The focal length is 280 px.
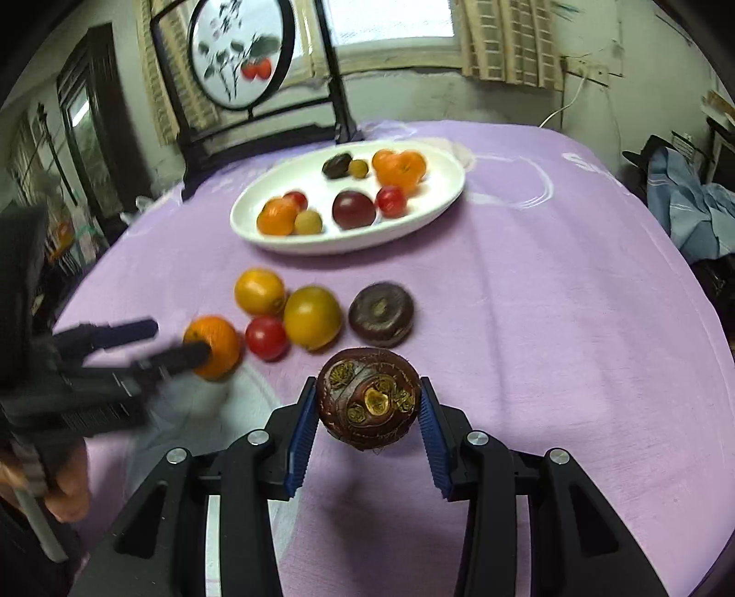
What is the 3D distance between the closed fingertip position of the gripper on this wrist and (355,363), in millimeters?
25

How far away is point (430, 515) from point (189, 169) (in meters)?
0.668

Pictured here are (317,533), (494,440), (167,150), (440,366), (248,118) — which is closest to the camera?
(494,440)

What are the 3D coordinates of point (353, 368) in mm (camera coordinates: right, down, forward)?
(-6, 22, 110)

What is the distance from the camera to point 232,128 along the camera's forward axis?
405 millimetres

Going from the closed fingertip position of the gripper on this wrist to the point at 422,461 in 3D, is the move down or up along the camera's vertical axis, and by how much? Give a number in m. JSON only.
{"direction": "down", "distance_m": 0.038}

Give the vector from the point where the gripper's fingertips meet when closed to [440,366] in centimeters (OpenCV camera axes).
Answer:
(4.0, -0.5, 3.0)

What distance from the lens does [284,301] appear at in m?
0.192

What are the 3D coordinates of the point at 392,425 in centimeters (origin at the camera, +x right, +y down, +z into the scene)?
(0.9, 4.3, 10.2)

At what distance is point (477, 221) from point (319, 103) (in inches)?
13.30

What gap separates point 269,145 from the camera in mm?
436

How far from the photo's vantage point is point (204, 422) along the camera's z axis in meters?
0.154

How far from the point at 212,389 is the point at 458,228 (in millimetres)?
238

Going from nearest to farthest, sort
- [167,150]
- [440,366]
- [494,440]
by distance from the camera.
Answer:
[494,440] < [440,366] < [167,150]

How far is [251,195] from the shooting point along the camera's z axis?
30.9cm

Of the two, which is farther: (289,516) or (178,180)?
(178,180)

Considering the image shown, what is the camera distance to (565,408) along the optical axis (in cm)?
12.3

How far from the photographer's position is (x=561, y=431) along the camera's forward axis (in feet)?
0.380

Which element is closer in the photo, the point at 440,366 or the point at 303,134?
the point at 440,366

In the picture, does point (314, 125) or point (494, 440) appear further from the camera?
point (314, 125)

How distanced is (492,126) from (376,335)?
50.1 centimetres

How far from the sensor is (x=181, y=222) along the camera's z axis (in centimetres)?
37.1

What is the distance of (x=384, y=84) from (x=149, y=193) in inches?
53.05

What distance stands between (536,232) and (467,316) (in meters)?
0.119

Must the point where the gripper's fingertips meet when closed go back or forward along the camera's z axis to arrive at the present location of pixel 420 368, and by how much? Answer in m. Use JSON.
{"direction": "forward", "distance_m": 0.031}

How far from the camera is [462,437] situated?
0.079m

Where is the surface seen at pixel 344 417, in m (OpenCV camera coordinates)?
(-0.009, 0.039, 0.102)
